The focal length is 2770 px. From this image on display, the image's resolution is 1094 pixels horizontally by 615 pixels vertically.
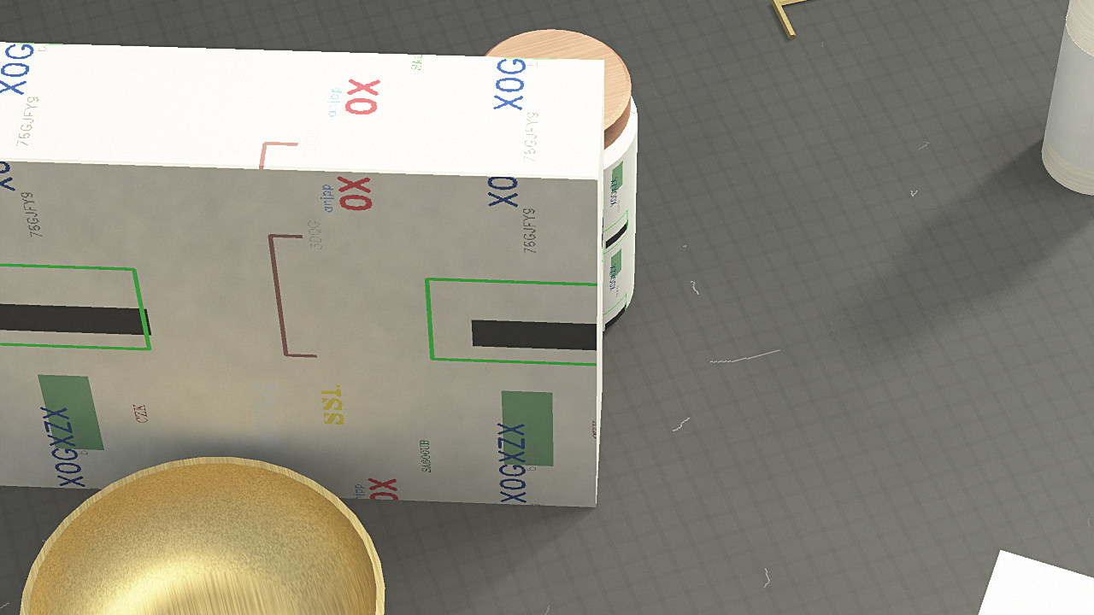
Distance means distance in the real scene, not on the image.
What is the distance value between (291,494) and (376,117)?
172 mm

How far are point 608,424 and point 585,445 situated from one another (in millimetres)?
59

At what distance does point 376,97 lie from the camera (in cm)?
95.9

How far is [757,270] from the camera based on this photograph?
1159 mm

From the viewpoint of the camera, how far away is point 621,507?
42.59 inches

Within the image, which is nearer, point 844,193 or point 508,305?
point 508,305

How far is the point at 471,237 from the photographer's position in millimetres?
961

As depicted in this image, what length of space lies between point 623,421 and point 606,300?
0.163ft

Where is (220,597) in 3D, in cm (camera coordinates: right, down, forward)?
(-12.4, 11.0, 105.2)

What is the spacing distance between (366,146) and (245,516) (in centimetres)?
18.6

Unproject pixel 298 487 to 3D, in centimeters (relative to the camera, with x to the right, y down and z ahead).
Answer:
(-9.4, 6.8, 104.7)

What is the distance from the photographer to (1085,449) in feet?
3.600

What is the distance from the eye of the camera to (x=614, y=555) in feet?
3.502

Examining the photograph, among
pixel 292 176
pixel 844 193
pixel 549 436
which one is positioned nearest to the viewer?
pixel 292 176

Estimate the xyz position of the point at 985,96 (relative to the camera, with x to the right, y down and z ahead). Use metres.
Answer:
(0.193, -0.093, 1.221)

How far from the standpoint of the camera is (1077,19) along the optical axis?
1.122 metres

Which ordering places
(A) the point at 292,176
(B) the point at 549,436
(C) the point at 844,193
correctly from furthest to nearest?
(C) the point at 844,193 > (B) the point at 549,436 > (A) the point at 292,176

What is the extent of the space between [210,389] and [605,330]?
0.183 m

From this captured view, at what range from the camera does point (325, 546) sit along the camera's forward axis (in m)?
1.048

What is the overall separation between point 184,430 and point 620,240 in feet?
0.616

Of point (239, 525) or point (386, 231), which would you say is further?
point (239, 525)

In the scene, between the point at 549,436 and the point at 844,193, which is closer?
the point at 549,436

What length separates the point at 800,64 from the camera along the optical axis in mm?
1235
